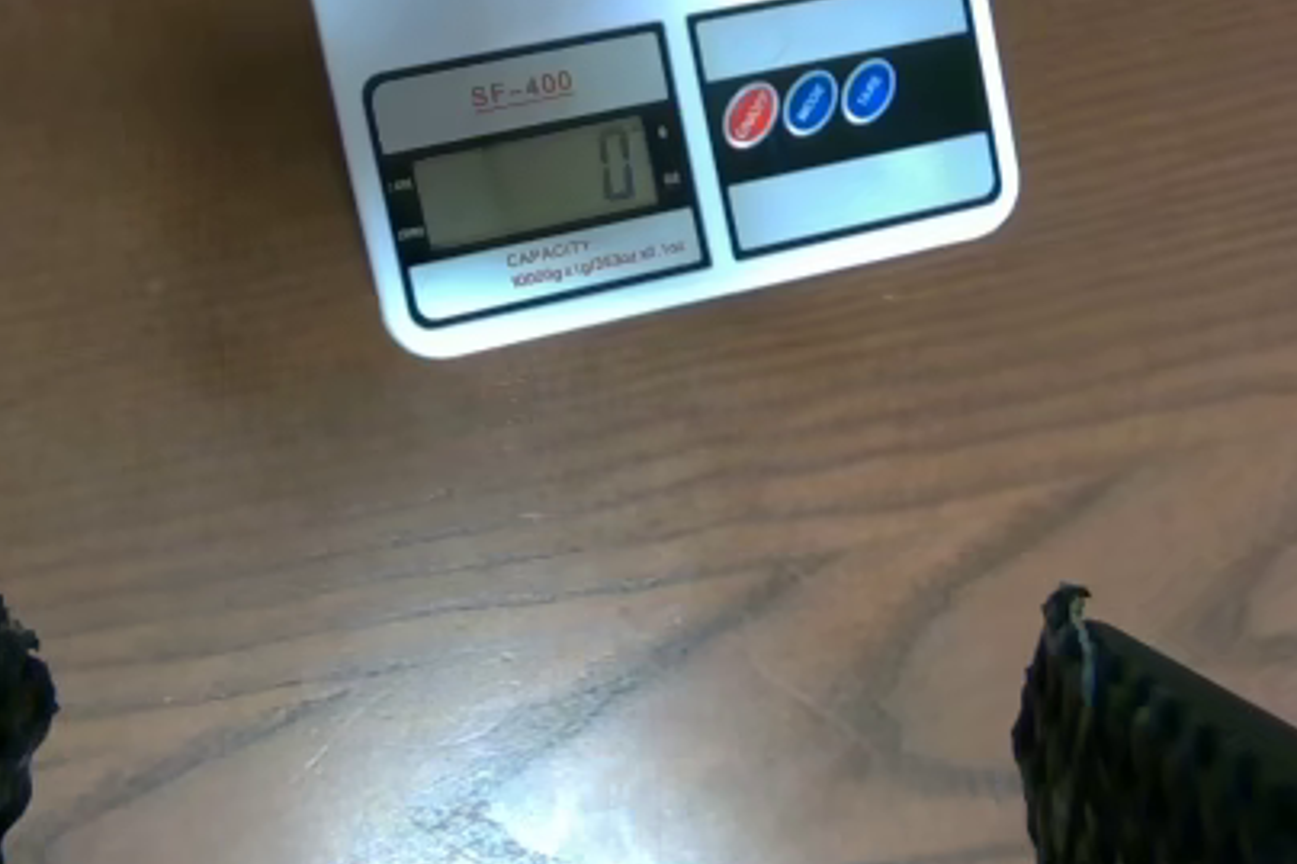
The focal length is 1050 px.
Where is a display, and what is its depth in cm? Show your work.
Pixel: (566, 178)
Edge pixels: (422, 206), (649, 159)
Apparent size = sqrt((649 - 422)^2 + (206 - 159)^2) = 232 px
Real size ≈ 5.0 cm
Distance = focal length * real size / apparent size = 1050 * 5.0 / 232 = 22.6 cm
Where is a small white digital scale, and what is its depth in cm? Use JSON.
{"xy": [666, 69], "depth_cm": 23.0}
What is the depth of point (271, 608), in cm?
23.0
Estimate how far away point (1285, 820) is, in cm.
6.6
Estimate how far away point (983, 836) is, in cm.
24.3
